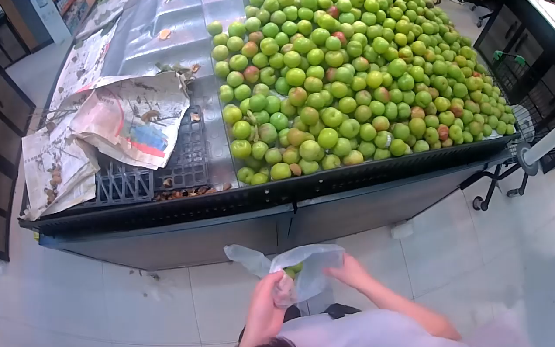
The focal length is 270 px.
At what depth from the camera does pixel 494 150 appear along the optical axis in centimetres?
63.8

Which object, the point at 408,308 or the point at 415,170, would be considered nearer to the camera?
the point at 408,308

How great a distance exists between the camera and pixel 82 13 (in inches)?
78.60

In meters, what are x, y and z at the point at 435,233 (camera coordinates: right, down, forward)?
(0.894, 0.344, 1.316)

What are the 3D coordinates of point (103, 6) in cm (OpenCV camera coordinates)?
(-79.0, -74.4, 84.3)

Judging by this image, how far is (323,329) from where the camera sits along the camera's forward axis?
0.278 meters

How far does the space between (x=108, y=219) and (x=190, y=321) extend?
94.1cm

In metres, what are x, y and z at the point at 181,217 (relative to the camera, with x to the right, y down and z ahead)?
(-0.231, 0.106, 0.617)

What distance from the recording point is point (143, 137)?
1.878 ft

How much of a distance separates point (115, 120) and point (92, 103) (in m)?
0.090

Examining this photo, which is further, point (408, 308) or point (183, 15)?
point (183, 15)

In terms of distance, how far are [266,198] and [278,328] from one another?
293mm

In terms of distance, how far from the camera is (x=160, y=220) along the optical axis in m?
0.612

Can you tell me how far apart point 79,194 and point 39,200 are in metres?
0.151

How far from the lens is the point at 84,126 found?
484mm

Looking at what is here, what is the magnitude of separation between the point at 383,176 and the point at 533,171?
53.6 cm

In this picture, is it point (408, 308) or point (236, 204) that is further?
point (236, 204)

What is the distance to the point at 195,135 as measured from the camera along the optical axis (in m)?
0.599

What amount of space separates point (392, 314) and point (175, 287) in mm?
1288

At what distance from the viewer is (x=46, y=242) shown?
586 mm

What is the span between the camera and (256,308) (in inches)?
13.95
